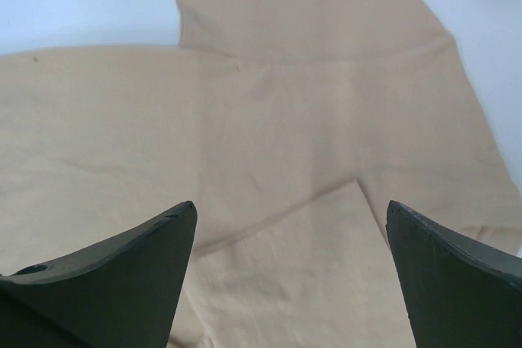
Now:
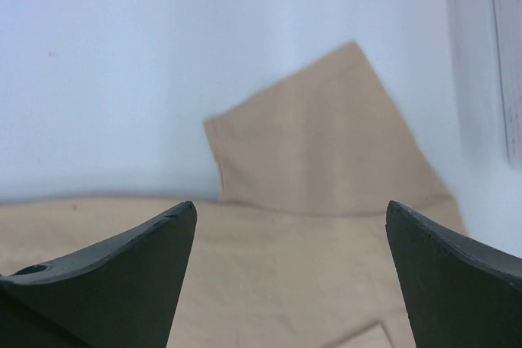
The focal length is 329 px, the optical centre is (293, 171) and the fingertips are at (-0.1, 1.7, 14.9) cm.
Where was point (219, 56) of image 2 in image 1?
out of view
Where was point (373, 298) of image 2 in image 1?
[351, 153]
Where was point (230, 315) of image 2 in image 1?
[193, 172]
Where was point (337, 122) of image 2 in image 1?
out of view
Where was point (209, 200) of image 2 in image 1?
[169, 45]
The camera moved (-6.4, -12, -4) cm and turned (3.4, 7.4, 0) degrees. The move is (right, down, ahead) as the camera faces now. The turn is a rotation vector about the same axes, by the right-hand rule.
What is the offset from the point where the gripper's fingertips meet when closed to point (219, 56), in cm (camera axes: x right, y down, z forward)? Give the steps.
Same point in image 1: out of view, so can't triangulate
Estimated depth: about 34.4 cm
Right of the camera = (x - centre x) * depth / focal length = (219 - 293) * 34.4 / 329 = -7.7 cm
Down from the camera = (y - centre y) * depth / focal length = (56 - 171) * 34.4 / 329 = -12.0 cm
From the fingertips = (right, down, depth) - fingertips = (-7.7, -12.0, 34.4) - (-0.1, 1.7, 14.9) = (-7.6, -13.7, 19.5) cm
Between the fingers? no
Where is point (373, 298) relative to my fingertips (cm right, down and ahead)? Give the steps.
Same point in image 1: (351, 153)
Lens distortion: small
Without the rotation = (351, 153) rotated by (-3.4, -7.4, 0) degrees = (308, 173)
Shift in y = 173 - 298 = -125 px
Pixels from centre = 173 - 171 = 2 px
Depth = (focal length * move down - pixels from centre * move ahead) / shift = (329 * (-12) - 2 * (-4)) / (-125) = (-3948 - (-8)) / (-125) = -3940 / (-125) = 31.5 cm
Right of the camera = (x - centre x) * depth / focal length = (373 - 293) * 31.5 / 329 = 7.7 cm
Down from the camera = (y - centre y) * depth / focal length = (298 - 171) * 31.5 / 329 = 12.2 cm
From the fingertips = (right, down, depth) - fingertips = (7.7, 12.2, 31.5) - (-0.1, 1.7, 14.9) = (7.8, 10.5, 16.6) cm
Between the fingers? no
